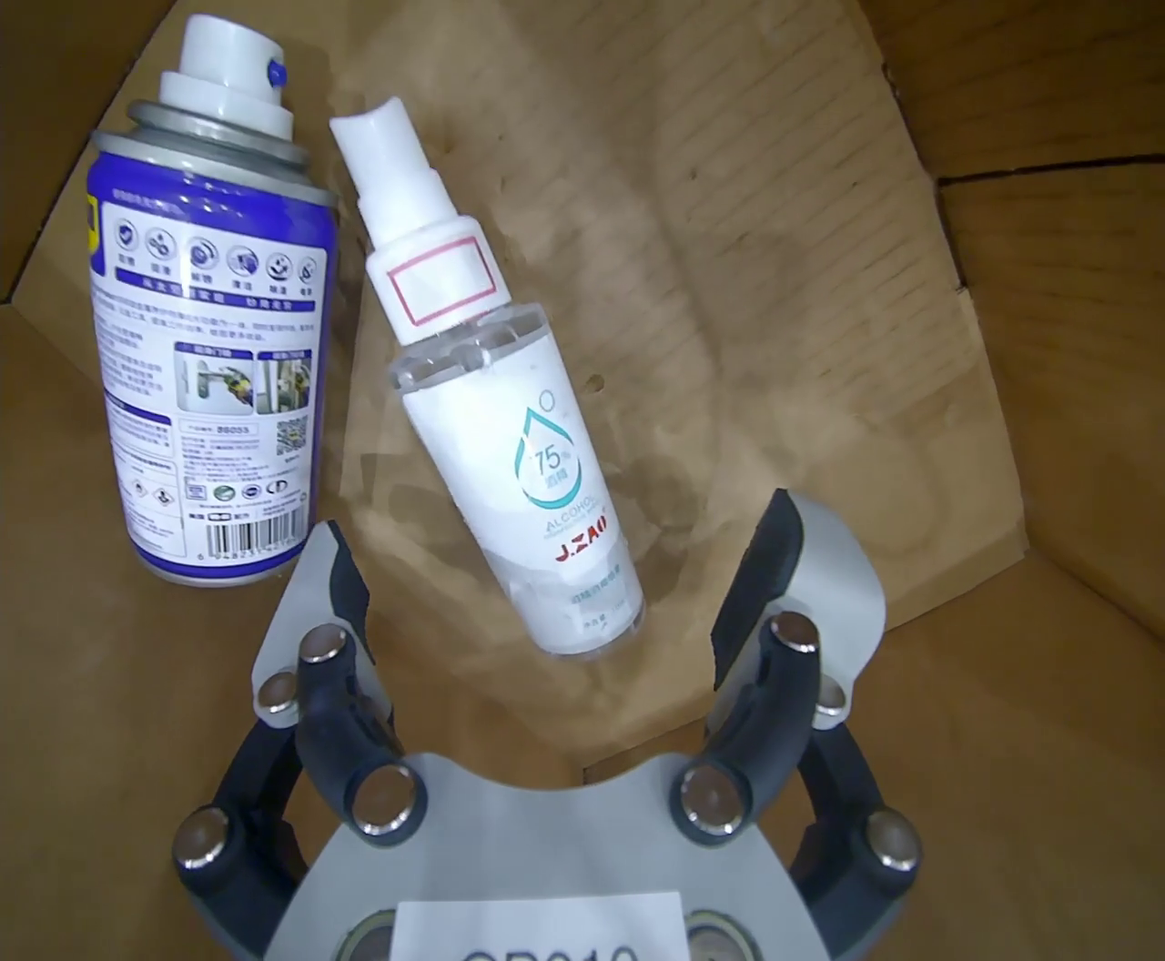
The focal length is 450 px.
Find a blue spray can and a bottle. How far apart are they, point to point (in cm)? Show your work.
Blue spray can: at (212, 235), depth ≈ 7.3 cm
Bottle: at (479, 379), depth ≈ 9.0 cm
Gap in the image plane ≈ 4.9 cm
Depth gap = 9.0 - 7.3 = 1.7 cm
Total distance = √(gap in the image plane² + depth gap²) = √(4.9² + 1.7²) = 5.2 cm
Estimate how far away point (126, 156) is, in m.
0.066
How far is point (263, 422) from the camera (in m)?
0.093
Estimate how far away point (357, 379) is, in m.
0.128
